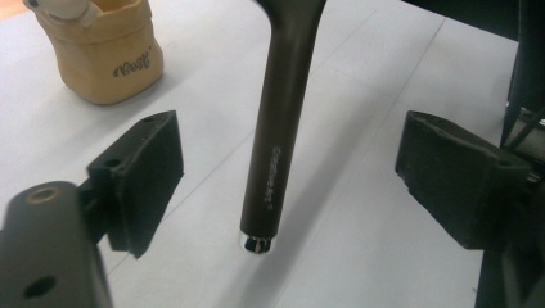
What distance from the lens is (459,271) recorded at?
0.195 metres

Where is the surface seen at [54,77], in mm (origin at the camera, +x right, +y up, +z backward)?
(-203, 71, -258)

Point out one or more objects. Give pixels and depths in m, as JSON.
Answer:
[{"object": "long handle", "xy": [279, 128], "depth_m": 0.097}]

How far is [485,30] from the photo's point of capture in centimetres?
42.2

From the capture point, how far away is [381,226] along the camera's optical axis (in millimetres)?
208

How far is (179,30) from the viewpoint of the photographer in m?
0.326

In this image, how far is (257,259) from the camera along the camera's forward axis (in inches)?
7.20

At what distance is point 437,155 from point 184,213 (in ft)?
0.539

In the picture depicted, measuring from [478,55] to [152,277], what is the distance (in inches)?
18.11

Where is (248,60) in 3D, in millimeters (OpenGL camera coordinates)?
(-25, 102, -307)

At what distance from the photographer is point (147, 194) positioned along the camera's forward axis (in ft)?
0.268

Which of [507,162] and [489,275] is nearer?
[507,162]

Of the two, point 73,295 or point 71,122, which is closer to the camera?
point 73,295

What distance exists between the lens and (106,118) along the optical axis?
0.775 ft

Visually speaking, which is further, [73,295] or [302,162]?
[302,162]

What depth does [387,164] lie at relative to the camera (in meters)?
0.244

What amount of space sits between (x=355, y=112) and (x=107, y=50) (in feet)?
0.731

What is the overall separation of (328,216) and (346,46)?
23.6cm
